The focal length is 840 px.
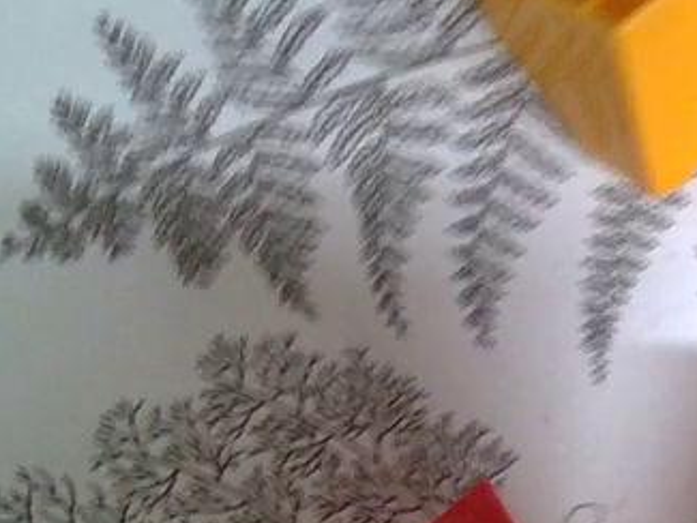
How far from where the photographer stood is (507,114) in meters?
0.120

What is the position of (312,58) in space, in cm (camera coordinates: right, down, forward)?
(-0.5, -2.8, 11.9)

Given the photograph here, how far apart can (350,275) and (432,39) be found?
1.40 inches

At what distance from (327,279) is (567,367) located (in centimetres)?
3.7

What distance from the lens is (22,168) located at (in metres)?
0.117

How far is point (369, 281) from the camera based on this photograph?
119mm

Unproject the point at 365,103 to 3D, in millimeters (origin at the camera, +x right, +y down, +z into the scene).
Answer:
(3, -22, 119)

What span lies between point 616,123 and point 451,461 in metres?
0.053

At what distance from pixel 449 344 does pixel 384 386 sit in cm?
1.1

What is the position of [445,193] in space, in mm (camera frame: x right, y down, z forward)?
(14, -10, 120)

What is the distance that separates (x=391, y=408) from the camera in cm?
11.8

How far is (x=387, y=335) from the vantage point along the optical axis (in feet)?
0.390

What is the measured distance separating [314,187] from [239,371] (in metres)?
0.027

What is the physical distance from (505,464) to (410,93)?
0.055 m

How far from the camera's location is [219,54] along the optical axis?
11.9 cm

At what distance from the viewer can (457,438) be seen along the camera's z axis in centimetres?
11.9

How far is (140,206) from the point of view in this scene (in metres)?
0.118

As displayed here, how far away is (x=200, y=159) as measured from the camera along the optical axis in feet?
0.388
